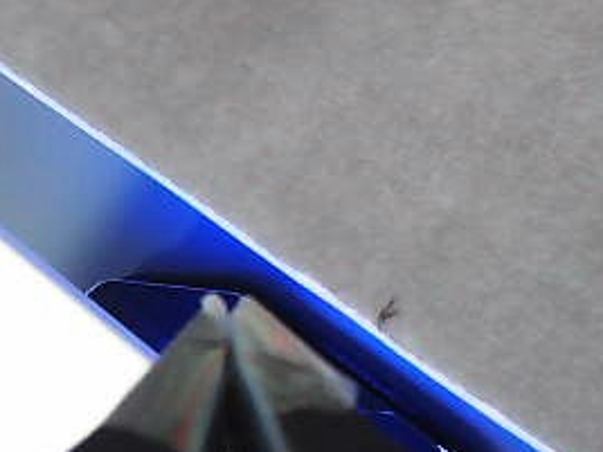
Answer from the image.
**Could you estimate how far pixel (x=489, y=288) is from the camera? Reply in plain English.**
Somewhere near 328 mm.

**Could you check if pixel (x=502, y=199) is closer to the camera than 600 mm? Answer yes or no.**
yes

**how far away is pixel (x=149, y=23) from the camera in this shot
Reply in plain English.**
Maybe 373 mm.

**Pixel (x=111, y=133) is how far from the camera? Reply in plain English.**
It's 368 mm away.

